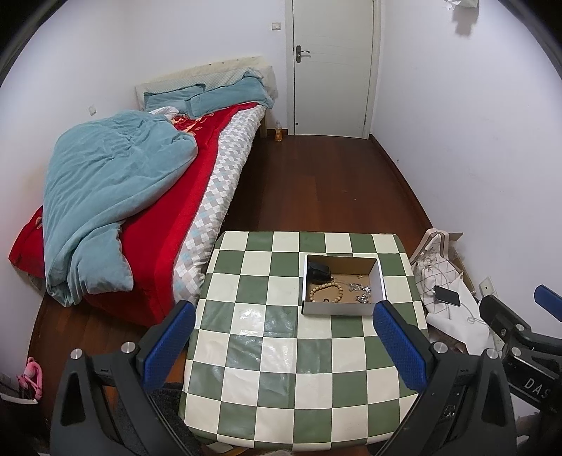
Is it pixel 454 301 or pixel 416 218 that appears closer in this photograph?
pixel 454 301

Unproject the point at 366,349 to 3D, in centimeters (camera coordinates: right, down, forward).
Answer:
(18.6, 24.9, 41.3)

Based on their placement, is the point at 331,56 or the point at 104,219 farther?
the point at 331,56

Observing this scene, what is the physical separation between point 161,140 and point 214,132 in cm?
43.1

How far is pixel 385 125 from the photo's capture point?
1751mm

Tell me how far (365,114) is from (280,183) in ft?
4.643

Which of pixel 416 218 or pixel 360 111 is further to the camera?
pixel 360 111

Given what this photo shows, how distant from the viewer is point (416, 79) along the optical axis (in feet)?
3.359

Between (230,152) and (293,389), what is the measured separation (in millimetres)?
1033

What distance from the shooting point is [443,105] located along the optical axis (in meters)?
0.830

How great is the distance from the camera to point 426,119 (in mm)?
1059

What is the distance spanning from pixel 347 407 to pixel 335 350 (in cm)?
13.8

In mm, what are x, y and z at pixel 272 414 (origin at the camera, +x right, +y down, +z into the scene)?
(-22, 354, 326)

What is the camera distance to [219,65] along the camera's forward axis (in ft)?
5.218

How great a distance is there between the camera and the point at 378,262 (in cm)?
48.3

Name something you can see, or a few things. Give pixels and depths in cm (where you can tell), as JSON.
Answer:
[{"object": "wooden bead bracelet", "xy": [326, 292]}, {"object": "shallow white cardboard box", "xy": [337, 309], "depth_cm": 44.7}, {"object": "bed", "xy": [148, 196], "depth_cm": 64.7}, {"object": "green-and-white checkered table", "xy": [267, 354], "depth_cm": 41.7}]

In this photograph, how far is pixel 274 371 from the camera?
392 mm

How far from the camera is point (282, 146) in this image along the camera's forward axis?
2.069m
